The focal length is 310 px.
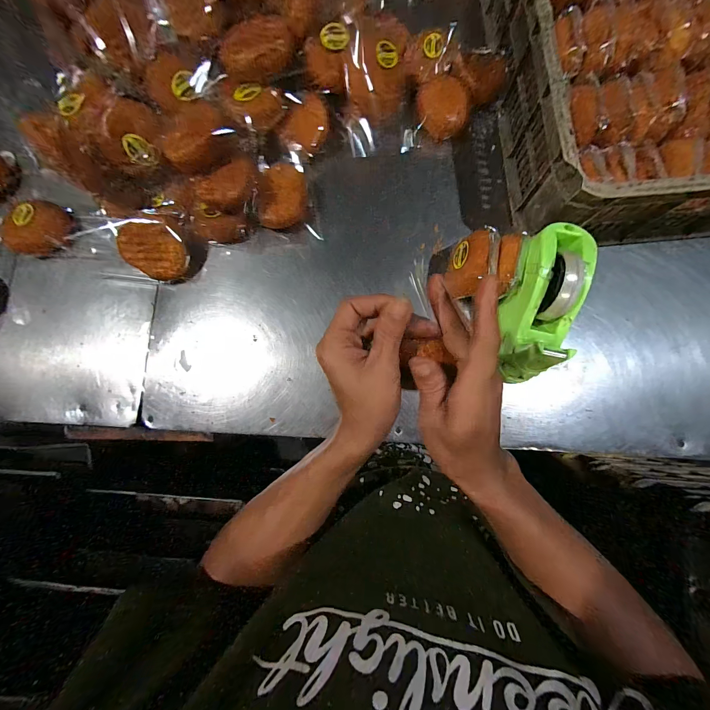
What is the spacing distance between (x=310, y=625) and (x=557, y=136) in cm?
54.6

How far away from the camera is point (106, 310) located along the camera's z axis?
51.2cm

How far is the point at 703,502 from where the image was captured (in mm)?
572

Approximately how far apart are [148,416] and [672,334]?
2.685ft

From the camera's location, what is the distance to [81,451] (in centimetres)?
68.8

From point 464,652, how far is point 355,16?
2.481ft

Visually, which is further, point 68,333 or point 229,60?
point 68,333

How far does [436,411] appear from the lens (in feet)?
0.751

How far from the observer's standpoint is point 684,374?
1.493 ft

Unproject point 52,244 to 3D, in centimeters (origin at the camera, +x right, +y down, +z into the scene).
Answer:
(-49.8, -18.2, 50.3)

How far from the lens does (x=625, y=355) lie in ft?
1.483

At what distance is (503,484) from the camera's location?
0.246 meters

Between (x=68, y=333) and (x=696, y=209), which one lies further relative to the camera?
(x=68, y=333)

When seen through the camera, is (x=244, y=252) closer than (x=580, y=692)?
No

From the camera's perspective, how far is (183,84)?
0.448 m

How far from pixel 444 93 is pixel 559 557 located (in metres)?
0.632

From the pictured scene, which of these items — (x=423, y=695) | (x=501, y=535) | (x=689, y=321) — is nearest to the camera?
(x=423, y=695)

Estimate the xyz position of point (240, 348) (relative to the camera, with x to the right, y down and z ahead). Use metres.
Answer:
(-0.183, -0.010, 0.490)

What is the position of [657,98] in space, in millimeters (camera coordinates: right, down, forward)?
(408, -347, 413)

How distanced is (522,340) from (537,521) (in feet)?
0.753

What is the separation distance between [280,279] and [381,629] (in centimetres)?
44.9

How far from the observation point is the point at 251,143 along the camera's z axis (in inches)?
17.97

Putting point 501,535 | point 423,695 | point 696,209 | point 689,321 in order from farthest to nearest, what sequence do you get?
point 689,321 > point 696,209 > point 501,535 > point 423,695
